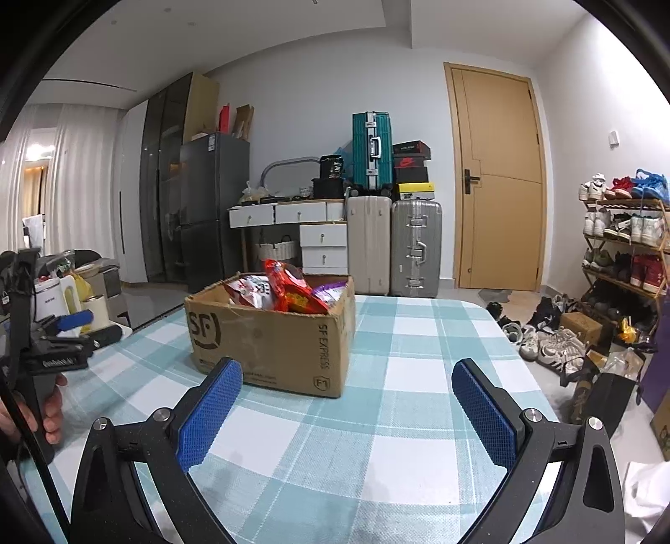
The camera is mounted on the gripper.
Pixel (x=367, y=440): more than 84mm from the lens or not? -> Yes
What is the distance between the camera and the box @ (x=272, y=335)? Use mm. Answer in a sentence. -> The distance from the camera to the box @ (x=272, y=335) is 254mm.
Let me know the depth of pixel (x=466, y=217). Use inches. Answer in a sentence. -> In camera coordinates, pixel (x=466, y=217) has a depth of 80.0in.
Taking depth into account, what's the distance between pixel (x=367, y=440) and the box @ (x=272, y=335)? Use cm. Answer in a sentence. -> The box @ (x=272, y=335) lies at a distance from pixel (x=367, y=440) of about 14.0cm.
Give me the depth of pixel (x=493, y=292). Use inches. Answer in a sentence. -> Pixel (x=493, y=292) has a depth from the camera of 81.2in.
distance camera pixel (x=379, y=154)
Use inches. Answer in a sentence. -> From where the picture was taken, pixel (x=379, y=154) is about 63.3in away.
